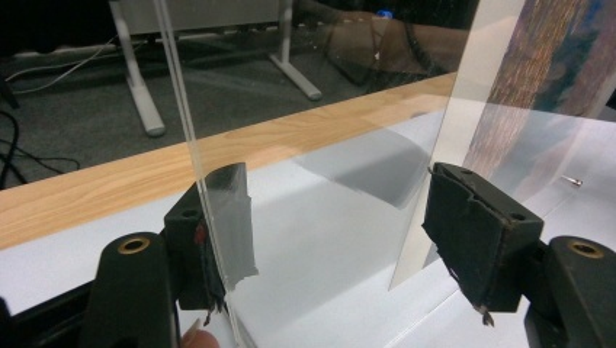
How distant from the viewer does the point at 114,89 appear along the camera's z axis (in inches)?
55.47

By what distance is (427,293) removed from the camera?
0.201 meters

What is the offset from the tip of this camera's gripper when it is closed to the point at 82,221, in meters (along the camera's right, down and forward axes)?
(-0.177, 0.029, 0.118)

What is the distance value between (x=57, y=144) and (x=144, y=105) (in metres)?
0.338

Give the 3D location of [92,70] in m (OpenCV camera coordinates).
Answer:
(-1.026, -0.495, 1.493)

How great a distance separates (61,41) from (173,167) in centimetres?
175.3

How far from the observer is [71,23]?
1486 millimetres

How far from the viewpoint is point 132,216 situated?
217mm

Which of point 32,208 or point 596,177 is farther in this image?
point 596,177

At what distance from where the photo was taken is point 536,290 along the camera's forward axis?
64mm

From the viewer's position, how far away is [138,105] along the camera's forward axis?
1.302 metres

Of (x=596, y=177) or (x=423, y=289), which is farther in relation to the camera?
(x=596, y=177)

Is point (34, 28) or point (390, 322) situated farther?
point (34, 28)

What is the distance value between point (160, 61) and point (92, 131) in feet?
1.952

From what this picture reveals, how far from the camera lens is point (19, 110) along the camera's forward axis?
48.38 inches

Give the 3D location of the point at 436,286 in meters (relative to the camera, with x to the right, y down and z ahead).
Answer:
(0.085, 0.074, 0.205)

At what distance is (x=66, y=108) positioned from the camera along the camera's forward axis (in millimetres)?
1276

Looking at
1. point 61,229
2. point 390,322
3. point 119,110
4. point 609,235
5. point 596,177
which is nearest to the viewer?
point 390,322

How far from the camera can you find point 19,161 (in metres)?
1.048

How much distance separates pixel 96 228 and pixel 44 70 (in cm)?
172.2

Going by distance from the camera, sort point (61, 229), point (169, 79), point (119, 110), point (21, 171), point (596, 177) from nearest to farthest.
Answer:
point (61, 229)
point (596, 177)
point (21, 171)
point (119, 110)
point (169, 79)

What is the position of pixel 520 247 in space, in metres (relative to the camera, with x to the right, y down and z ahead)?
(0.047, 0.016, 0.068)

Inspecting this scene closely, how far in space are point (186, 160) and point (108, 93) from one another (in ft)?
4.516

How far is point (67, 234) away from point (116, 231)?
0.029 meters

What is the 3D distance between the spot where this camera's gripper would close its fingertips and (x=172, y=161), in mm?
219

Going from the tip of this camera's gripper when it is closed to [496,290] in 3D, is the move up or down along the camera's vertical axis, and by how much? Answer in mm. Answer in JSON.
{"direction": "down", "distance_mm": 20}

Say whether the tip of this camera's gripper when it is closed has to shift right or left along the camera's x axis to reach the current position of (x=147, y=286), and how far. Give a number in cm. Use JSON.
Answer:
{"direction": "left", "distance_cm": 3.9}
